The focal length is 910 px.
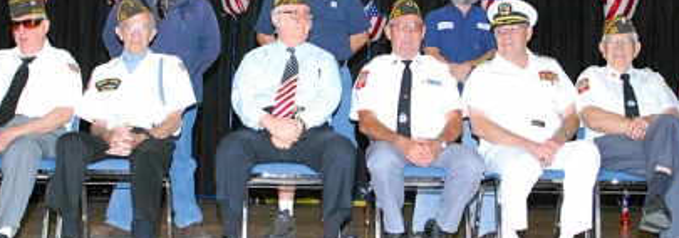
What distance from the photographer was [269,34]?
5209 millimetres

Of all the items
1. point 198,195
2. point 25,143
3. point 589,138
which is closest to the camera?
point 25,143

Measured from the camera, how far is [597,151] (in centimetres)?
436

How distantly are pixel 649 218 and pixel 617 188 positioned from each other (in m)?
0.44

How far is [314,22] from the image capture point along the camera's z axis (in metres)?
5.22

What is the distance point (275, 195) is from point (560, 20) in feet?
11.4

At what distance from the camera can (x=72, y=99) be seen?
4.45m

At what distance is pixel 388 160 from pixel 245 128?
31.7 inches

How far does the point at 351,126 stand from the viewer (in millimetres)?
5288

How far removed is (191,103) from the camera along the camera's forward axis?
14.9ft

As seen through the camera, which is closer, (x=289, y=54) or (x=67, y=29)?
(x=289, y=54)

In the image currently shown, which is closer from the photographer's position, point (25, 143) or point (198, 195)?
point (25, 143)

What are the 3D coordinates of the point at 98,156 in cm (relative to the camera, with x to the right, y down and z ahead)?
(-112, 18, 417)

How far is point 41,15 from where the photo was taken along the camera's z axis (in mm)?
4541

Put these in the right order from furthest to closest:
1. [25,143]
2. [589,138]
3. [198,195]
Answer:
[198,195], [589,138], [25,143]

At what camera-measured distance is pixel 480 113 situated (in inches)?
184

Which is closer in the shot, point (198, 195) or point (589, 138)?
point (589, 138)

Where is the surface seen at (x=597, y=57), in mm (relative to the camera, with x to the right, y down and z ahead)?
(2682, -638, 9564)

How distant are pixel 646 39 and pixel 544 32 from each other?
1125 mm

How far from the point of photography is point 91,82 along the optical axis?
4.53m

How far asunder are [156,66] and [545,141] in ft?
6.47

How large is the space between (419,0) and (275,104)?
196 inches

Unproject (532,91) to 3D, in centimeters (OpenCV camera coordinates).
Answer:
(99, -14, 471)
